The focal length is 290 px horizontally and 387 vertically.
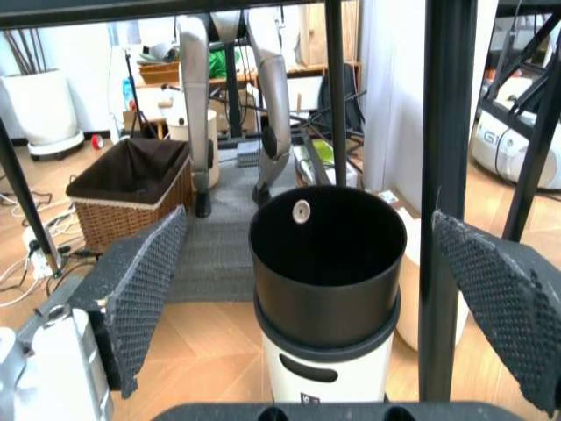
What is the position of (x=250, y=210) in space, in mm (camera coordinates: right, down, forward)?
(-123, -2, 1300)

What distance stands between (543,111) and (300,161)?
116.4 centimetres

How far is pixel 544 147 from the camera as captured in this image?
0.71m

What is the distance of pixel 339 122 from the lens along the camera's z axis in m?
0.95

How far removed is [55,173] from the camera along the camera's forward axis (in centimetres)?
208.7

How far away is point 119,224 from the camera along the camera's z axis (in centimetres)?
102.5

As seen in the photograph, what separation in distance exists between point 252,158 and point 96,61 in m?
1.73

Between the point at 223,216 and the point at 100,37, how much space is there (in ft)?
6.38

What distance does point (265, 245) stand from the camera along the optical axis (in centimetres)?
48.5

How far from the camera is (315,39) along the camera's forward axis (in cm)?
212.3

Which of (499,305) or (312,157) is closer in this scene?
(499,305)

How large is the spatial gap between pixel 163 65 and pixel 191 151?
1403 millimetres

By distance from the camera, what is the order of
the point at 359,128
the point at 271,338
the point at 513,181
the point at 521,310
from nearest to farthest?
the point at 521,310 < the point at 271,338 < the point at 513,181 < the point at 359,128

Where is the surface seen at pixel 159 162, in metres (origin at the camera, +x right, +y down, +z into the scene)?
(-0.545, -0.170, 1.313)

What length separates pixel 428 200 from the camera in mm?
346

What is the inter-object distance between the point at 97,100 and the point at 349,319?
9.309ft

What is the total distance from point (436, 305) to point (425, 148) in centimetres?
16.2

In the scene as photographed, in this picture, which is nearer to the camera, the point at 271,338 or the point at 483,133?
the point at 271,338

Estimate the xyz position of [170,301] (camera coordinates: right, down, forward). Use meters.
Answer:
(-0.402, 0.253, 1.063)

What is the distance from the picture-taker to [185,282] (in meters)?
1.05

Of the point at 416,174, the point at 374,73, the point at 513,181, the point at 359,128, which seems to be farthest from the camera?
the point at 359,128

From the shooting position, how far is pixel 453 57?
0.28m

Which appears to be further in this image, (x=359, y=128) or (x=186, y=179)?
(x=359, y=128)
